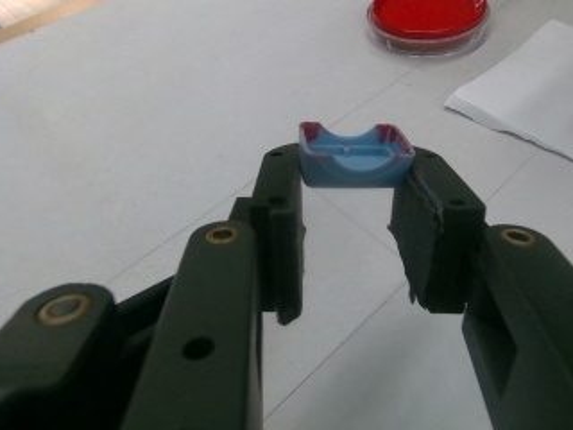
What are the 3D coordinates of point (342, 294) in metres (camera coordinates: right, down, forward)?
(0.023, 0.032, 0.156)

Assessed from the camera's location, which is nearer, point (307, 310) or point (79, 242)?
point (307, 310)

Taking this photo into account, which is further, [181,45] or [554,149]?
[181,45]

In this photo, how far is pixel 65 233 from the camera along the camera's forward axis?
20.4 centimetres

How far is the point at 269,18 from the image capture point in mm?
304

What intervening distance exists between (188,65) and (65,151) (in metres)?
0.10

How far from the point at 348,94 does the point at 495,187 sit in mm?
103

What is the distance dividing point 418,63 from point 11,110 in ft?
0.90

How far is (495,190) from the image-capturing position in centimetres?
17.2

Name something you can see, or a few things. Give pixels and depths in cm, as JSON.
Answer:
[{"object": "blue cap", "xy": [355, 156], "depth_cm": 7.9}, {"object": "red dish", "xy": [427, 20], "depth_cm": 24.3}]

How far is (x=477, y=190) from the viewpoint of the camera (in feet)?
0.57

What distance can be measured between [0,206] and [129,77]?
0.391 ft

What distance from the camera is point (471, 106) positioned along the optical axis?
0.20 m

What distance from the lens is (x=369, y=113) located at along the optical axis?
0.716 feet

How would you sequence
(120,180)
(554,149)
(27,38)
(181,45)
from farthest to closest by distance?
(27,38), (181,45), (120,180), (554,149)

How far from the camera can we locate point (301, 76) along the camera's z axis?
25.2 cm

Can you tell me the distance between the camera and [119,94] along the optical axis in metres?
0.27

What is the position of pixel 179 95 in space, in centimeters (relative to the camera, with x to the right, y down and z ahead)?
(-6.9, -7.8, 26.0)
